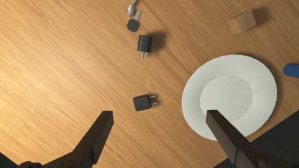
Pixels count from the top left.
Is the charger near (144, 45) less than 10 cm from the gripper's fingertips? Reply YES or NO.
NO.
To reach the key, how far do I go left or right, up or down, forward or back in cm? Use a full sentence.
Seen from the gripper's frame, the fingertips reach the key by moving 4.5 cm to the left, 8.4 cm up and 26.8 cm forward.
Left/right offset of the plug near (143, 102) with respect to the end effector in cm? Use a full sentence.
The side-to-side move that centers the gripper on the plug near (143, 102) is 2.5 cm to the left.
